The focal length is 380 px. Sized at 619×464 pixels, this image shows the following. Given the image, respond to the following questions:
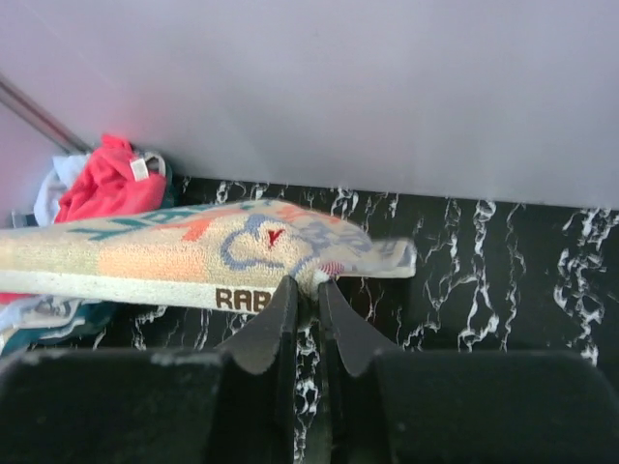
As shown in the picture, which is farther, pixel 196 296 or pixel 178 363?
pixel 196 296

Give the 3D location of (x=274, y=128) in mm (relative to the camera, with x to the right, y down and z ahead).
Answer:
(-56, -154, 539)

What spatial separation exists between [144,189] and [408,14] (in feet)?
1.502

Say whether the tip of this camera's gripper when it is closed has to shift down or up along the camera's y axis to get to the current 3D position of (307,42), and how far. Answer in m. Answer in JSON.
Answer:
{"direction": "up", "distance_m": 0.220}

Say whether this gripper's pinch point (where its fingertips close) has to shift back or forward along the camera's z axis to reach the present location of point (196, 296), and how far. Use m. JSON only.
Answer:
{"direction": "forward", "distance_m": 0.019}

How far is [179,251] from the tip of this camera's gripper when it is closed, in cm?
6.4

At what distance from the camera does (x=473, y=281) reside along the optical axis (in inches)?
20.13

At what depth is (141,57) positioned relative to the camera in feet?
1.551

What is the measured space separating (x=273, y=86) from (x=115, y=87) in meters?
0.255

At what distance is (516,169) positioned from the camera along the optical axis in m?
0.485

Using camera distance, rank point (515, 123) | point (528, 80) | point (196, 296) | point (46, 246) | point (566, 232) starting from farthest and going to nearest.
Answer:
point (566, 232) → point (515, 123) → point (528, 80) → point (46, 246) → point (196, 296)

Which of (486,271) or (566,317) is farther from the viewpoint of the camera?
(486,271)

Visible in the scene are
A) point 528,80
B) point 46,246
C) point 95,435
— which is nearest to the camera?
point 95,435

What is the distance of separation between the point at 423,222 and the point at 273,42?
327 millimetres

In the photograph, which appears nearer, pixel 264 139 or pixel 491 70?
pixel 491 70

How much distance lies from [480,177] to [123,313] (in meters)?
0.609

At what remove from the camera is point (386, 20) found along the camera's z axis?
0.344 meters

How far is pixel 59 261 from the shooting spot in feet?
0.630

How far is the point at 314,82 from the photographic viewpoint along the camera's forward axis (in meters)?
0.437

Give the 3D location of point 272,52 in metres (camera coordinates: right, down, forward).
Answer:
(-0.045, -0.201, 0.412)

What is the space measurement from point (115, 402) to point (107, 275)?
0.566ft

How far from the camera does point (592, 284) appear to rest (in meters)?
0.470

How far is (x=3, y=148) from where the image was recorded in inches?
25.10

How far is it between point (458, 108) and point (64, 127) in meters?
0.691

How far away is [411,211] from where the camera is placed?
58.5 cm

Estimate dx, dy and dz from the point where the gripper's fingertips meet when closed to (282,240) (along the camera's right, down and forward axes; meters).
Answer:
(-0.011, -0.018, 0.011)

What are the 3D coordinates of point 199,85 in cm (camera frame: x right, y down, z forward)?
(-14.9, -19.8, 49.5)
